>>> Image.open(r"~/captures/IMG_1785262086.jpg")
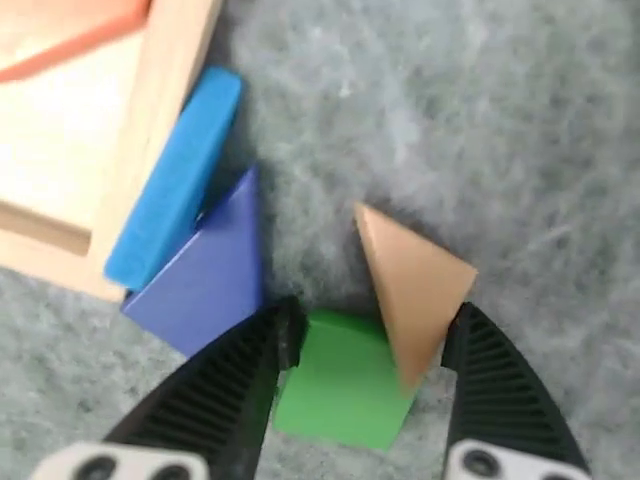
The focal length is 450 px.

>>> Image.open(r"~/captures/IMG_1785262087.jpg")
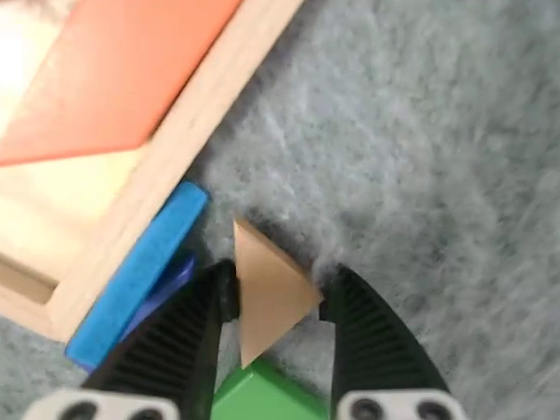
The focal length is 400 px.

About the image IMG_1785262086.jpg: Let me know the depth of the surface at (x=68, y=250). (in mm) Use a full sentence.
Relative to the camera, the surface at (x=68, y=250) sits at a depth of 106 mm.
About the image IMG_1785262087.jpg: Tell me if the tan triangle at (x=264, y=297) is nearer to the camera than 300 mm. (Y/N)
Y
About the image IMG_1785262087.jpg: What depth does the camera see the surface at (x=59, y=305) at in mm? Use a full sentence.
Seen from the camera, the surface at (x=59, y=305) lies at a depth of 113 mm.
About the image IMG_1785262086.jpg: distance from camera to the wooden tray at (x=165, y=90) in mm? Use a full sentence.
In camera coordinates, the wooden tray at (x=165, y=90) has a depth of 94 mm.
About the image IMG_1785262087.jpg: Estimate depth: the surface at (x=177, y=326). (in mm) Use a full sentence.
The photo places the surface at (x=177, y=326) at a depth of 96 mm.
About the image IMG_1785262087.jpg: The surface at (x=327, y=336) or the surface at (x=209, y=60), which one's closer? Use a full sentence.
Looking at the surface at (x=209, y=60) and the surface at (x=327, y=336), the camera sits closer to the surface at (x=209, y=60).
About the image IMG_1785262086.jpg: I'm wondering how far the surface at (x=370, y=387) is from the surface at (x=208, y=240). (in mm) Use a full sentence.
The surface at (x=208, y=240) and the surface at (x=370, y=387) sit about 58 mm from each other.
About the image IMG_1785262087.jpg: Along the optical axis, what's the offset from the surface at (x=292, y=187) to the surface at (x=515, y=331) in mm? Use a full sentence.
Along the optical axis, the surface at (x=515, y=331) lies beyond the surface at (x=292, y=187) by 22 mm.
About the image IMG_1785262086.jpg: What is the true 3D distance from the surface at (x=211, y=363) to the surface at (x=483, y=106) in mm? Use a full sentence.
The distance of the surface at (x=211, y=363) from the surface at (x=483, y=106) is about 83 mm.
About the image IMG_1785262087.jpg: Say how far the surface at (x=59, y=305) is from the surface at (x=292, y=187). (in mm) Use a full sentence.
The segment joining the surface at (x=59, y=305) and the surface at (x=292, y=187) has a length of 72 mm.
